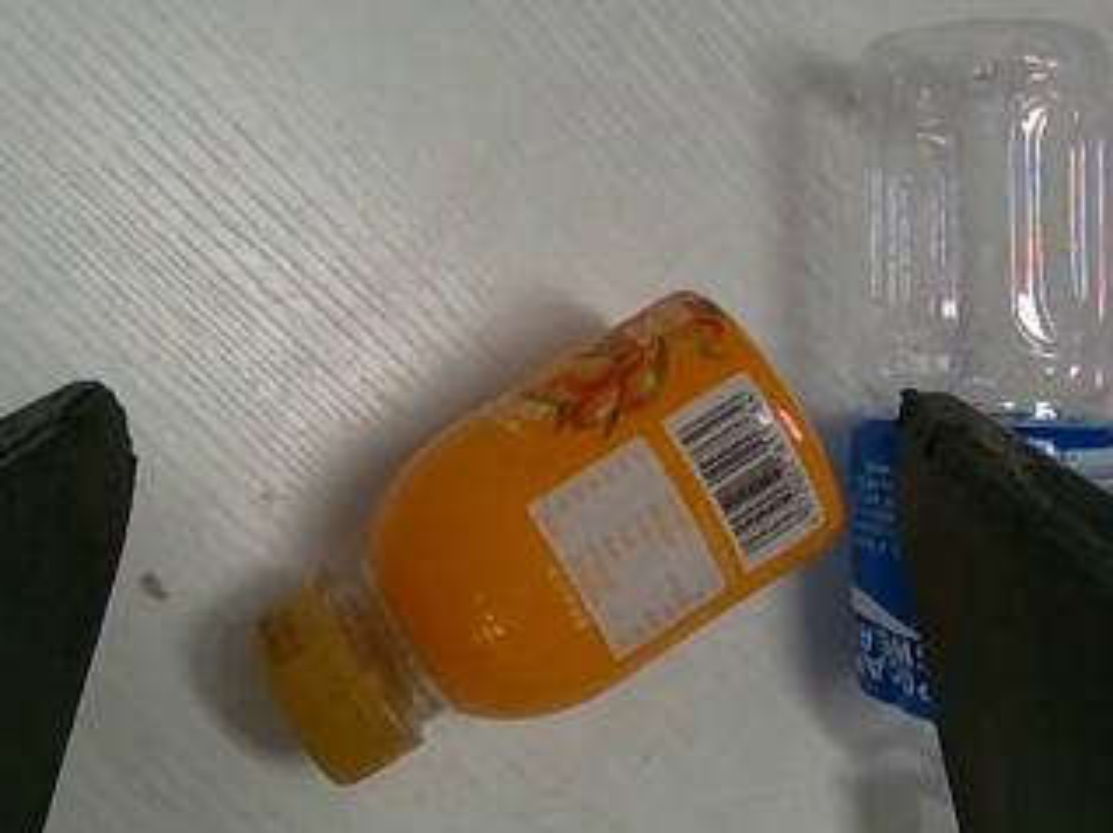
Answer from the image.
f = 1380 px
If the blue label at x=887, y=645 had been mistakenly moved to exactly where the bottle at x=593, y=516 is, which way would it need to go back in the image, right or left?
Right.
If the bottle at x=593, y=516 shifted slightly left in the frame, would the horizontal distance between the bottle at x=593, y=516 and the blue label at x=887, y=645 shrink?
No.
